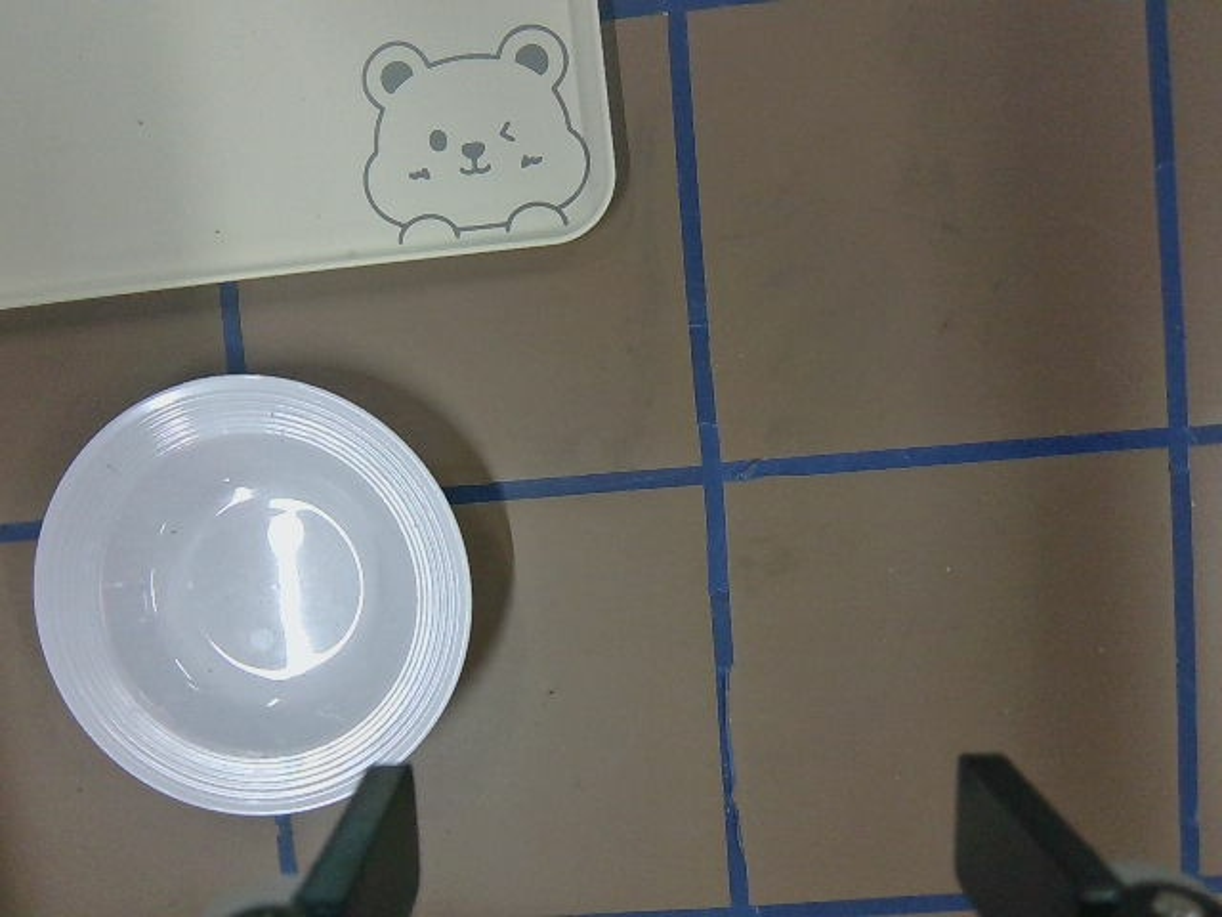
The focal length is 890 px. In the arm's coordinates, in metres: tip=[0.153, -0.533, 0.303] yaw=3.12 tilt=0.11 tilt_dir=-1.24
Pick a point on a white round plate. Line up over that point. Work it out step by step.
White round plate: pixel (252, 581)
Spot straight below the gripper: (663, 564)
Gap right in the image ~ -0.220 m
Gap up in the image ~ -0.005 m
Image right, in the arm's axes = (cos(yaw), sin(yaw)) = (cos(3.12), sin(3.12)) = (-1.000, 0.022)
Image up, in the arm's axes = (-sin(yaw), cos(yaw)) = (-0.022, -1.000)
Move = gap right * image right + gap up * image up = -0.220 * (-1.000, 0.022) + (-0.005) * (-0.022, -1.000) = (0.220, 0.000) m
Goal = tip + move = (0.153, -0.533) + (0.220, 0.000) = (0.373, -0.533) m
Distance to move = sqrt(0.220**2 + 0.000**2) = 0.220 m
Already lined up (within 0.02 m)? 0.220 >= 0.02, so no
